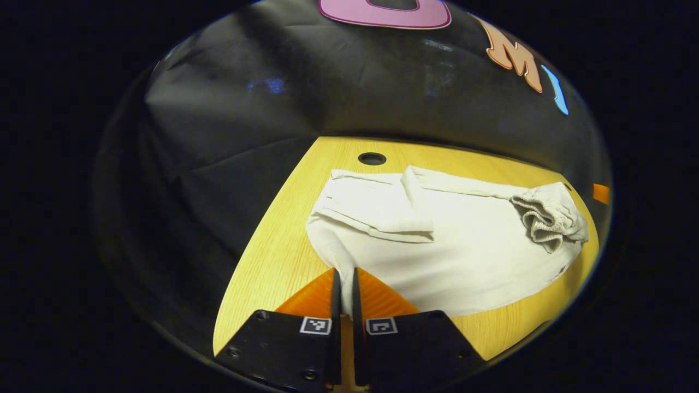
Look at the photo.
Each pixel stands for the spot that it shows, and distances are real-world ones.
A straight line from pixel (411, 275) to pixel (428, 201) would be 0.116 meters long.
The range from the camera to pixel (411, 275) is 0.136 meters.
The depth at pixel (377, 149) is 0.370 meters.
